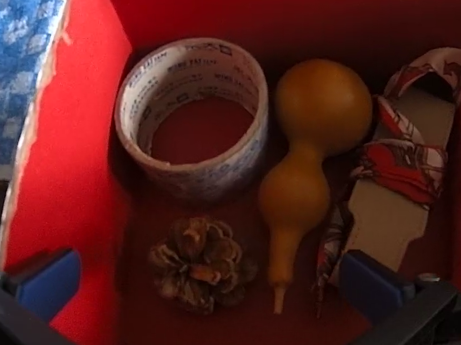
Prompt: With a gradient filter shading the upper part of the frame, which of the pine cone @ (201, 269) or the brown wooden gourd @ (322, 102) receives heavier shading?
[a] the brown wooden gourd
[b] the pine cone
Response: [a] the brown wooden gourd

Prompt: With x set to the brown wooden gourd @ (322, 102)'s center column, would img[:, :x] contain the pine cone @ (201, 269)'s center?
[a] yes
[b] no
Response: [a] yes

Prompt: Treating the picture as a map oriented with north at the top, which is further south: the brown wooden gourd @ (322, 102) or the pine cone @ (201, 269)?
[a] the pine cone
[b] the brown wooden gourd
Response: [a] the pine cone

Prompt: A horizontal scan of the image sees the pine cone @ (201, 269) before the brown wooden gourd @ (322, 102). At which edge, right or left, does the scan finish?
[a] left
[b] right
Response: [b] right

